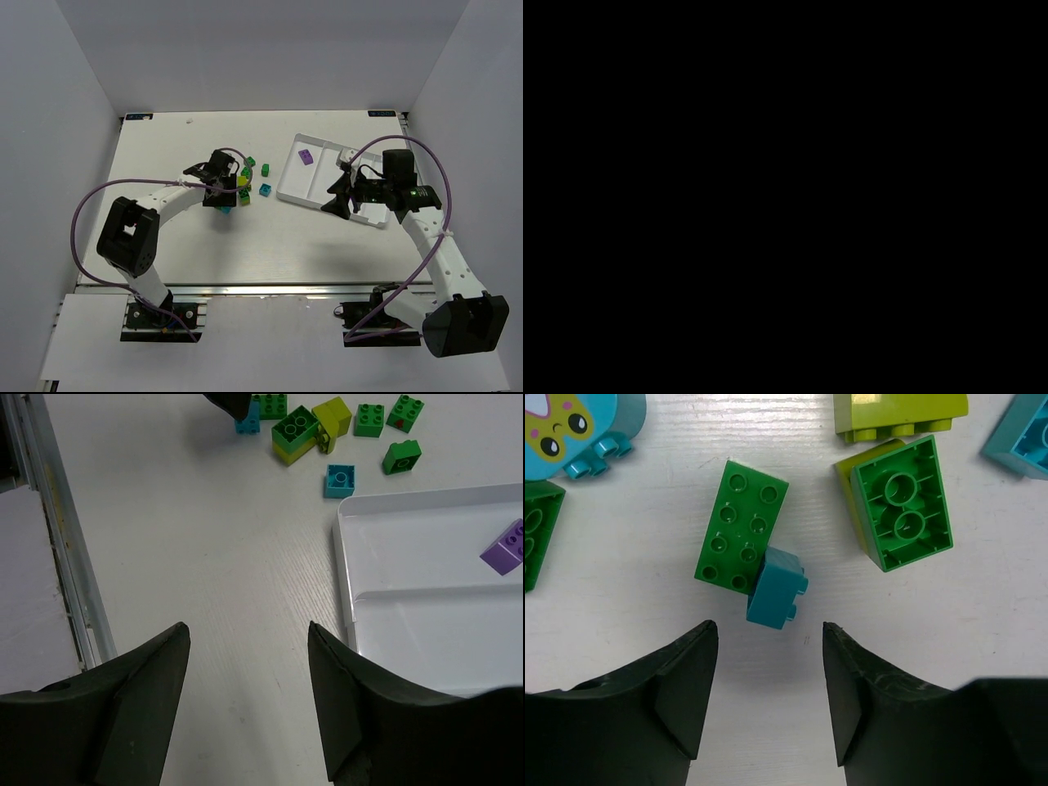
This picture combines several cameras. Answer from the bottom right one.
Q1. Tell me whether the upturned green brick seen at (x=902, y=500) is left or right of the end effector.
A1. right

Q2. Project the fingertip-to-small teal brick seen at (x=776, y=588) vector onto the approach axis: how long is it in inches?
A2. 0.7 inches

